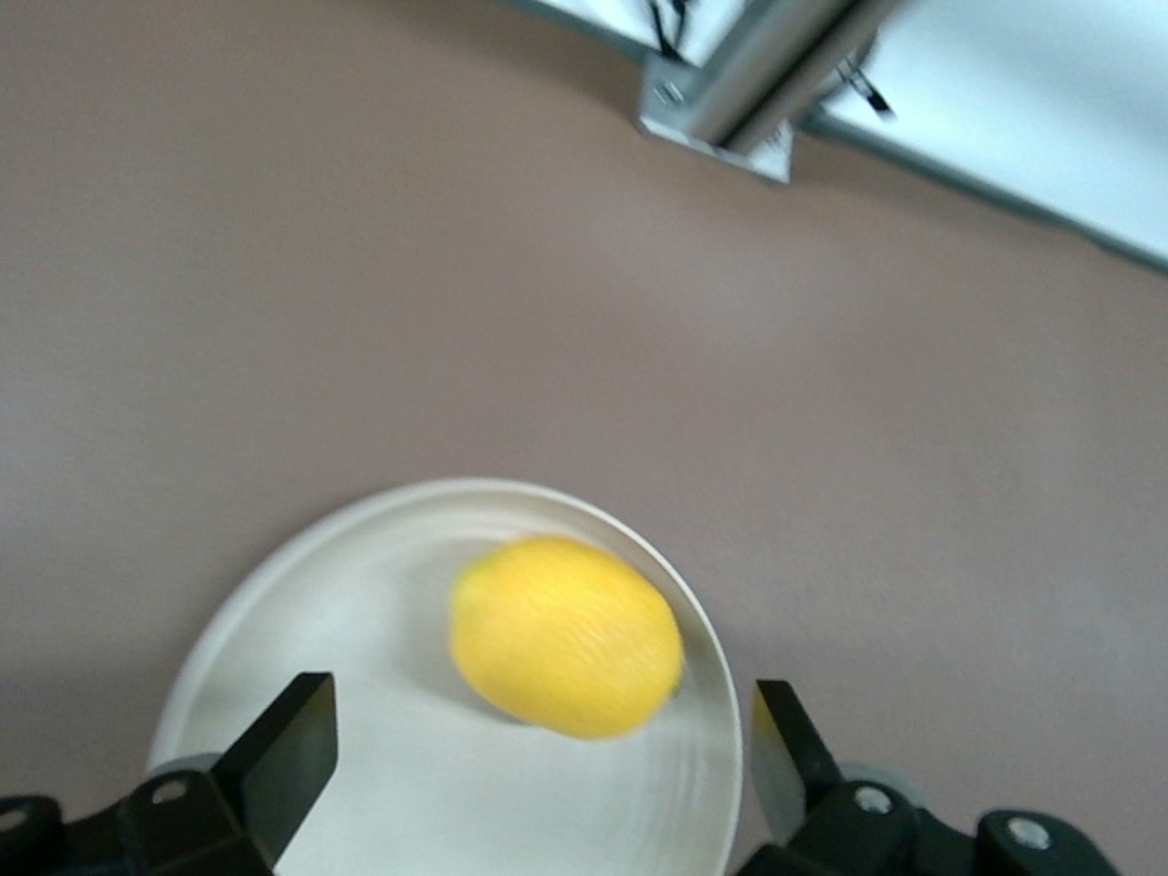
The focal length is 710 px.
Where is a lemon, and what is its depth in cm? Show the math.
Location: (566, 639)
Edge pixels: (453, 598), (680, 674)
Span in pixels = √((680 - 453)² + (674 - 598)²) = 239 px
True span ≈ 7.6 cm
Distance from the camera = focal length × true span / span in pixels = 710 × 7.6 / 239 = 22.6 cm
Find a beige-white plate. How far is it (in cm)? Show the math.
Location: (457, 789)
Edge pixels: (179, 677), (729, 677)
Span in pixels = 729 - 179 = 550 px
True span ≈ 18.7 cm
Distance from the camera = focal length × true span / span in pixels = 710 × 18.7 / 550 = 24.1 cm
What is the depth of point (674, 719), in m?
0.271
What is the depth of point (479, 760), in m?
0.248
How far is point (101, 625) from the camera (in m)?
0.224
